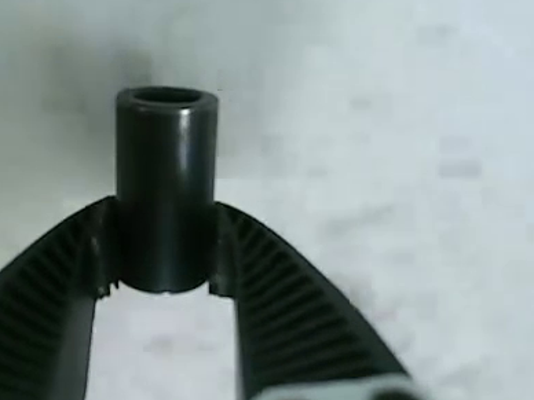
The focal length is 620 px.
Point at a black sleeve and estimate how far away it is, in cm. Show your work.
Pixel: (167, 165)
Edges: (167, 87), (167, 292)
Span in pixels = 292 - 87 = 205 px
True span ≈ 3.9 cm
Depth = focal length · true span / span in pixels = 620 · 3.9 / 205 = 11.8 cm
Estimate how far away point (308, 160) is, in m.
0.126
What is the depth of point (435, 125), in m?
0.122
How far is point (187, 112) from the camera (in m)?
0.107
